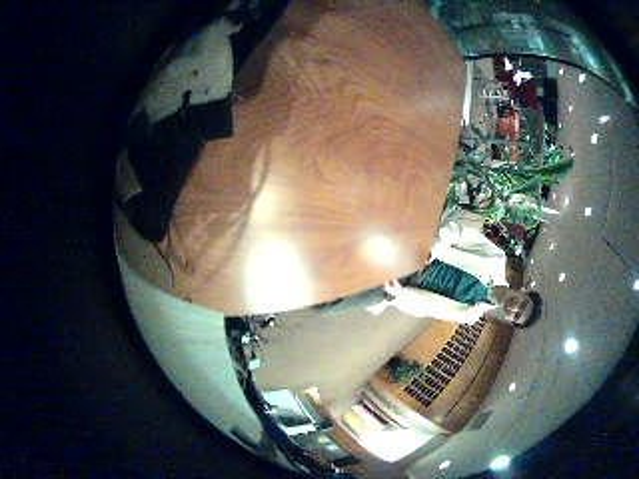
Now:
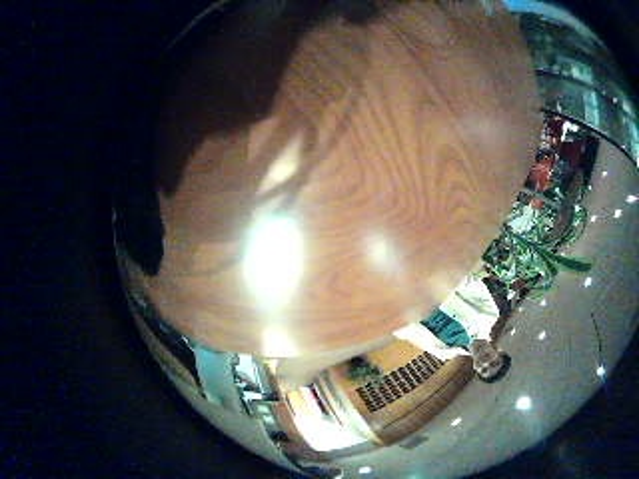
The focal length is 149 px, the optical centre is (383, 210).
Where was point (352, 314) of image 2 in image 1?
[293, 215]
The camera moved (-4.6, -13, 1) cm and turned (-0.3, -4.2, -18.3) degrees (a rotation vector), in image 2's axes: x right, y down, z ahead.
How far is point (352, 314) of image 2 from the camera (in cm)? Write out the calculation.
Match in image 1: (293, 215)
Lens distortion: too large to triangulate
Estimated depth ≈ 13.5 cm
